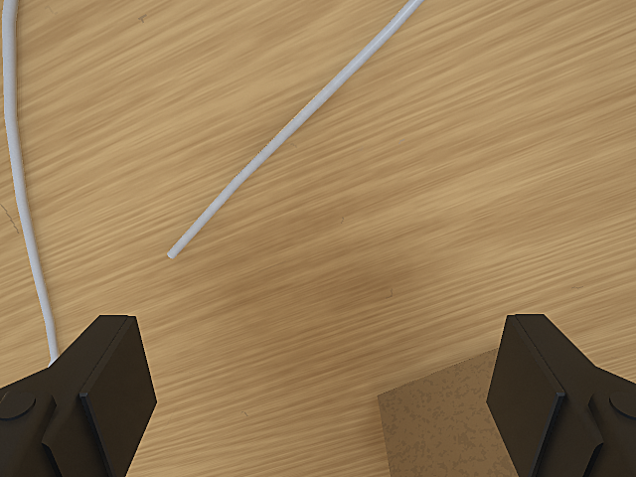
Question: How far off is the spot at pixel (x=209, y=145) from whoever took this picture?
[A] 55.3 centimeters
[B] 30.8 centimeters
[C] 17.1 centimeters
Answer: C

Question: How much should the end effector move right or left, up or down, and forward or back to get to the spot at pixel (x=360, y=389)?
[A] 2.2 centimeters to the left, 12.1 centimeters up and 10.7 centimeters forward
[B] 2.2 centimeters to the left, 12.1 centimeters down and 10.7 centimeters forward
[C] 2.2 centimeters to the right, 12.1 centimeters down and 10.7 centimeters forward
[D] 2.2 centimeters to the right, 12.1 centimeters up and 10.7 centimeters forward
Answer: C

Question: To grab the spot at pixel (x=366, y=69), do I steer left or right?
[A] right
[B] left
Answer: A

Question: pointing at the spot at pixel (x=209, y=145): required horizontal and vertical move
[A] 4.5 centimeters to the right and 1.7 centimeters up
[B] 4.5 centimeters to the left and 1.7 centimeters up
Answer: B

